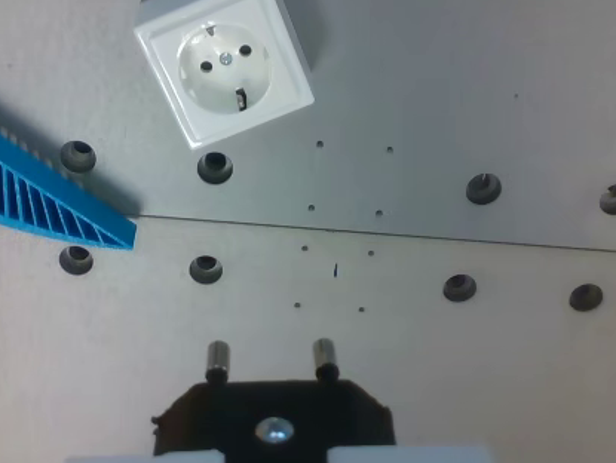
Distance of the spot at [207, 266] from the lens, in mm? 475 mm.
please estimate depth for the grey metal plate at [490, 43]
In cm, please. 42.9 cm.
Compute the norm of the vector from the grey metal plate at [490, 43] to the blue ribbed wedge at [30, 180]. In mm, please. 223 mm.
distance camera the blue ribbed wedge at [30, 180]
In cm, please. 41.2 cm.
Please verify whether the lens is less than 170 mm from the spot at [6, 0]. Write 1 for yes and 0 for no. 0
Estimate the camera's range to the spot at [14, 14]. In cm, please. 40.8 cm.
